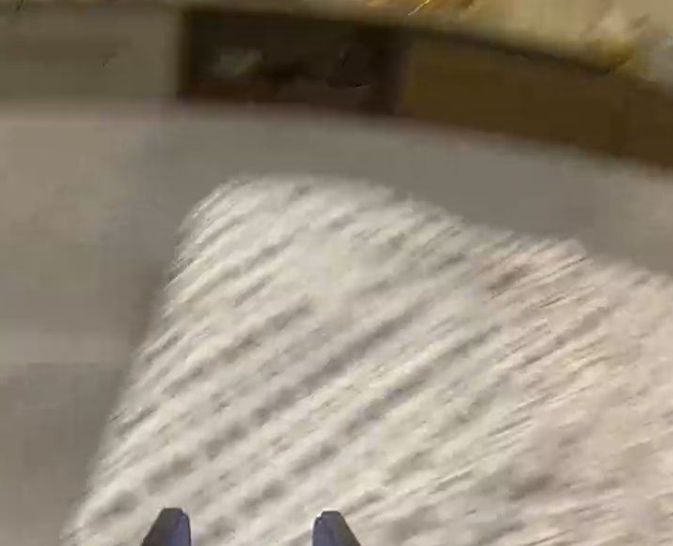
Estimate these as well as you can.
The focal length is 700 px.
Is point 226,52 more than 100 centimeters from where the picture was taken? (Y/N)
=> Y
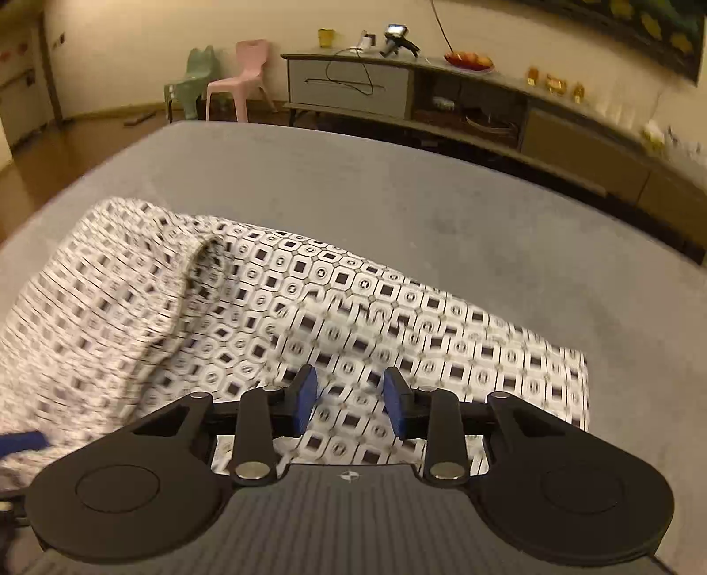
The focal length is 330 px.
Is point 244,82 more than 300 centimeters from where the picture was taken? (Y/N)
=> N
